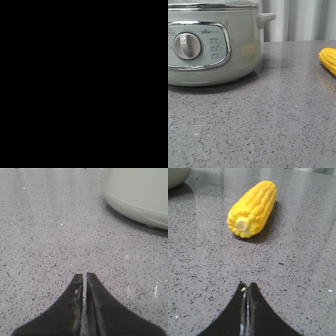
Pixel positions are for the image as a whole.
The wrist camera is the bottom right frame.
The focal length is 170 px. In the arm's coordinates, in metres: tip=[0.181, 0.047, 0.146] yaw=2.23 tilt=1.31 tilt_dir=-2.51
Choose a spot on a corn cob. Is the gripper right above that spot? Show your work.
Corn cob: at (252, 208)
Where the gripper would land: (245, 324)
Gap right in the image ≈ 0.008 m
Gap up in the image ≈ 0.119 m
Image right, in the arm's axes = (cos(yaw), sin(yaw)) = (cos(2.23), sin(2.23)) = (-0.612, 0.790)
Image up, in the arm's axes = (-sin(yaw), cos(yaw)) = (-0.790, -0.612)
Move = gap right · image right + gap up · image up = 0.008 · (-0.612, 0.790) + 0.119 · (-0.790, -0.612) = (-0.099, -0.067) m
Target = tip + move = (0.181, 0.047) + (-0.099, -0.067) = (0.082, -0.020) m
Distance to move = √((-0.099)² + (-0.067)²) = 0.120 m
Lined up (within 0.02 m)? 0.120 ≥ 0.02, so no
